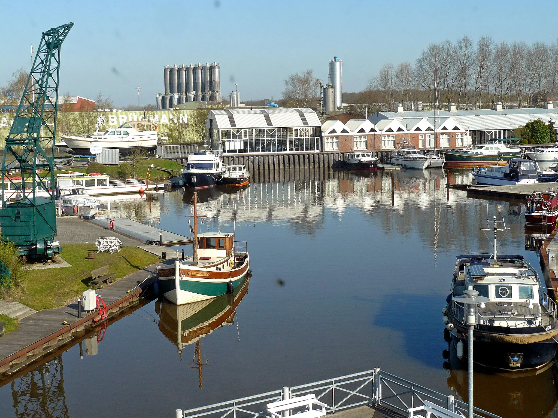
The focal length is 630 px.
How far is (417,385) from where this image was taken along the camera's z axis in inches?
544

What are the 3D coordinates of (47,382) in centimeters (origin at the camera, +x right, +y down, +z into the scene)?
(-688, 515, 1883)

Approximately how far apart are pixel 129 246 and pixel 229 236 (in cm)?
750

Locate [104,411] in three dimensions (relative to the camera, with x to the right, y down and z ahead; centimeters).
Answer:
(-470, 545, 1706)

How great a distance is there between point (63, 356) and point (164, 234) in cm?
1826

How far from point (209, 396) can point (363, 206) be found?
37.4 m

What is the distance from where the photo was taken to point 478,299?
1241 centimetres

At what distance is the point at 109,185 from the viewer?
2459 inches

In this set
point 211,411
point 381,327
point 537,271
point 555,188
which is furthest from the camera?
point 555,188

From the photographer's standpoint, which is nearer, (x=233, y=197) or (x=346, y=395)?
(x=346, y=395)

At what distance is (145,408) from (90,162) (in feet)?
207

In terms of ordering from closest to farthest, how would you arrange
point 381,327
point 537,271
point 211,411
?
point 211,411 < point 381,327 < point 537,271

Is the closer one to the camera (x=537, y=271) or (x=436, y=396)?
(x=436, y=396)

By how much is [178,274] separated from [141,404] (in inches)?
341

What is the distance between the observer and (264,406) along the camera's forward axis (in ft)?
56.7

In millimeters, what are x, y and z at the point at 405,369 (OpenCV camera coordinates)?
(3861, 4902, 19391)

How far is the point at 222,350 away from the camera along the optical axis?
21734mm

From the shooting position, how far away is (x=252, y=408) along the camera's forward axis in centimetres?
1716

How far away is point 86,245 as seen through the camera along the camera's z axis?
3262 cm

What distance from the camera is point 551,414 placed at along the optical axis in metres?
16.7

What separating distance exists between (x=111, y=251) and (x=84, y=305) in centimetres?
758

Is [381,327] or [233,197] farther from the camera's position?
[233,197]

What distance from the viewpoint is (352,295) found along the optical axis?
88.9ft
